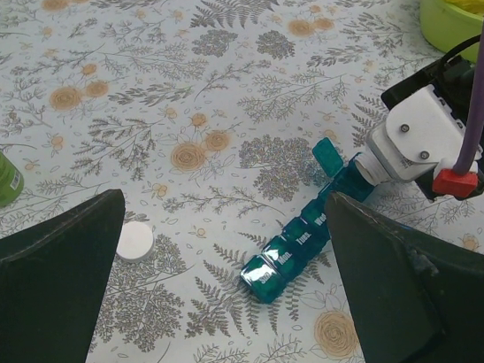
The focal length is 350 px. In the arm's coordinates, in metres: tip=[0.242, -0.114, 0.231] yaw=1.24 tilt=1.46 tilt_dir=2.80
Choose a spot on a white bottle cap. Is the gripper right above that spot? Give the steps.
White bottle cap: at (135, 238)
Where the gripper would land: (209, 300)
Gap right in the picture ≈ -0.076 m
Gap up in the picture ≈ 0.054 m
Picture right, in the arm's axes = (cos(yaw), sin(yaw)) = (cos(1.24), sin(1.24)) = (0.325, 0.946)
Picture up, in the arm's axes = (-sin(yaw), cos(yaw)) = (-0.946, 0.325)
Move = gap right × picture right + gap up × picture up = -0.076 × (0.325, 0.946) + 0.054 × (-0.946, 0.325) = (-0.076, -0.054) m
Target = tip + move = (0.242, -0.114) + (-0.076, -0.054) = (0.166, -0.168) m
Length of the move = √((-0.076)² + (-0.054)²) = 0.093 m
Lined up (within 0.02 m)? 0.093 ≥ 0.02, so no
